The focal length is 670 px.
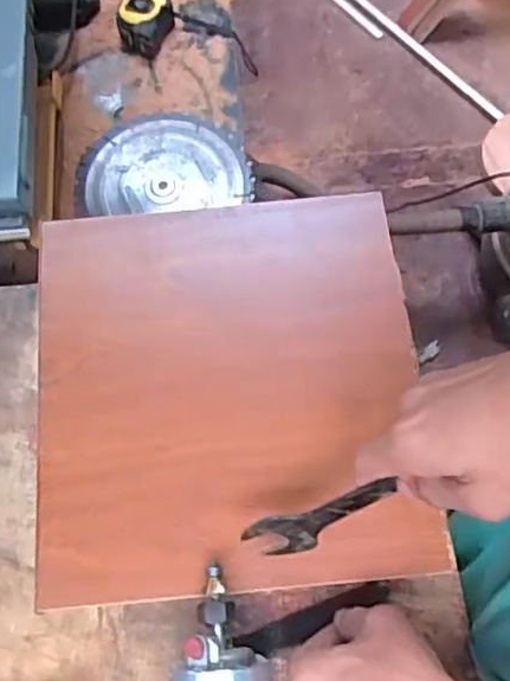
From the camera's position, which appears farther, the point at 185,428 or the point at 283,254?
the point at 283,254

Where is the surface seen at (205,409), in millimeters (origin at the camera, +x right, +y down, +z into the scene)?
(-37, 50, 490)

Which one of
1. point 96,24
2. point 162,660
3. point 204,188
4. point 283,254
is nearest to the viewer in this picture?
point 162,660

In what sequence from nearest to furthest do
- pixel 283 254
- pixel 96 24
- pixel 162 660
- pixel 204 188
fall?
pixel 162 660
pixel 283 254
pixel 204 188
pixel 96 24

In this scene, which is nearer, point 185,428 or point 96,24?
point 185,428

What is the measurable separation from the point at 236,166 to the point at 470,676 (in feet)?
2.21

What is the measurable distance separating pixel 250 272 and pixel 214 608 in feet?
0.80

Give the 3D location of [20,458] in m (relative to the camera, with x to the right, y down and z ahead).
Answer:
(-0.174, 0.087, 0.493)

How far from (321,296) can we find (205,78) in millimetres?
569

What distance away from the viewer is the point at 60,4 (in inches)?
38.08

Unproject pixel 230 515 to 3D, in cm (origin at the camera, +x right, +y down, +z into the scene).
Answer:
(-1.8, 11.9, 46.1)

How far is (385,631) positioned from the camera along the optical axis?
0.38m

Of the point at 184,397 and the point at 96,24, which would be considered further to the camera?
the point at 96,24

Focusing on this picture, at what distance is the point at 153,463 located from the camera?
475 mm

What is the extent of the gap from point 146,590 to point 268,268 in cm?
25.2

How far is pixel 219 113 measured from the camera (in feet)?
3.08

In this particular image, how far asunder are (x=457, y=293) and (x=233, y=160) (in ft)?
2.27

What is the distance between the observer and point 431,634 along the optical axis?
458 mm

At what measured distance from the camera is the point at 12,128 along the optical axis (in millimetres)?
574

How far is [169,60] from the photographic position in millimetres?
969

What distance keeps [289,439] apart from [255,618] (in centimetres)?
12.2

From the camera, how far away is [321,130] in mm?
1570

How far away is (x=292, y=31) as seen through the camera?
1.71 m
